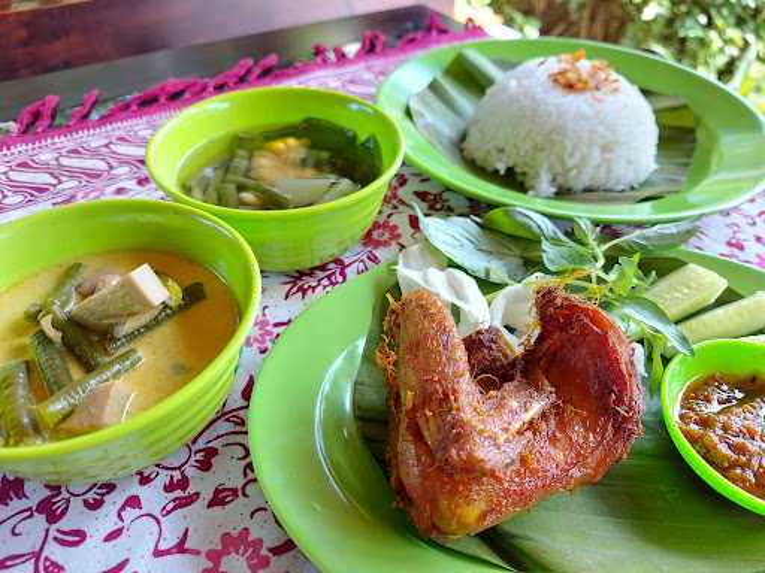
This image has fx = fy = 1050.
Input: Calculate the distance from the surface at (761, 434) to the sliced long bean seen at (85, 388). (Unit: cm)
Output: 28.0 cm.
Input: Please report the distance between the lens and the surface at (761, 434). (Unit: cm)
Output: 44.5 cm.
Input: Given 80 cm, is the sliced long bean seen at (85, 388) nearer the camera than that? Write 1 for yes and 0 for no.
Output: 1
